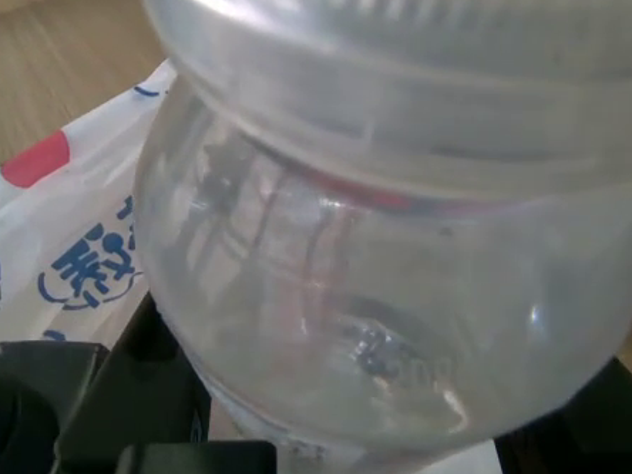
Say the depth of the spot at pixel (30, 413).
0.096 metres
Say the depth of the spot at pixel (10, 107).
0.392 metres
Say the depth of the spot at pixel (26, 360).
0.113 metres
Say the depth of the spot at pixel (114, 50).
0.460 metres
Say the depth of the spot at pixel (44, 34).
0.493 metres
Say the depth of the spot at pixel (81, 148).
0.161 metres
